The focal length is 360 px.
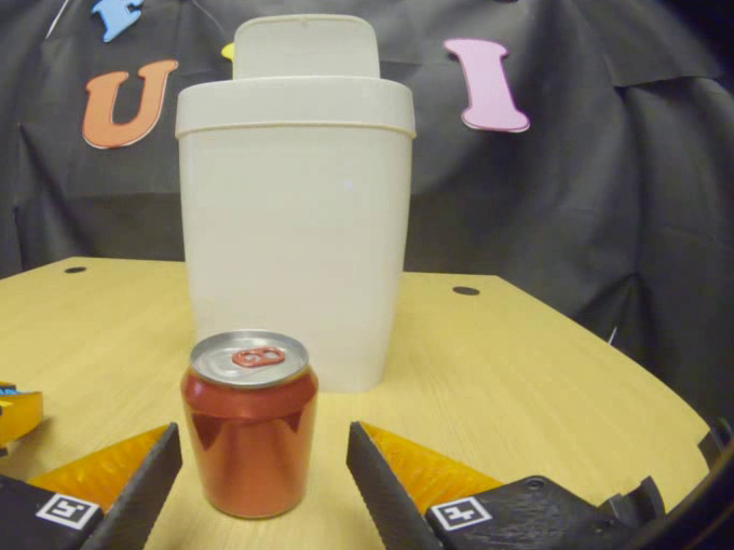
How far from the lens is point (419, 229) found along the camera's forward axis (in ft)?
2.504

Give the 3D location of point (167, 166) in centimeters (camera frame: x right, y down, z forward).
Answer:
(-46.5, -30.9, 69.5)

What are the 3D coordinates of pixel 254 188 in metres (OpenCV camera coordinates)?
(-0.084, -0.077, 0.249)

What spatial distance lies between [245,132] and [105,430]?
28.9 centimetres

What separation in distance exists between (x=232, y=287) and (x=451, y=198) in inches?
23.48

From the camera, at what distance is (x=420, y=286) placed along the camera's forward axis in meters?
0.685

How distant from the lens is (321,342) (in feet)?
0.980

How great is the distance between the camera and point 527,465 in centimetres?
21.0

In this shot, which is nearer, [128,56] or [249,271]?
[249,271]

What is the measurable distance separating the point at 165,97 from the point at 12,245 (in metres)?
0.715

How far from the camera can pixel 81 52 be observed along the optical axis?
578 mm

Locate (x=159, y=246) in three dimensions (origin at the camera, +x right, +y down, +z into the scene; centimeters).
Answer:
(-50.9, -8.5, 73.9)

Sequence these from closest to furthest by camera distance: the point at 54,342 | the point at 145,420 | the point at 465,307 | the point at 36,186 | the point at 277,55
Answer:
the point at 145,420 < the point at 54,342 < the point at 277,55 < the point at 465,307 < the point at 36,186

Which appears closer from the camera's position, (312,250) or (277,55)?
(312,250)

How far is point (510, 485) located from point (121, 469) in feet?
0.434

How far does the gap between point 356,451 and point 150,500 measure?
9.0cm

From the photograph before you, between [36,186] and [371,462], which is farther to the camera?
[36,186]

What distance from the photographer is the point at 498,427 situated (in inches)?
10.27

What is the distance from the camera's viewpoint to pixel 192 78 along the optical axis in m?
0.661

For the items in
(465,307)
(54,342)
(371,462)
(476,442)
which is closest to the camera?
(371,462)

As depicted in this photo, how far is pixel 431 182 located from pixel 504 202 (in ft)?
0.608

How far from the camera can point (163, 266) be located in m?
0.693

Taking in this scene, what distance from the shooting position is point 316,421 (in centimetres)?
26.2
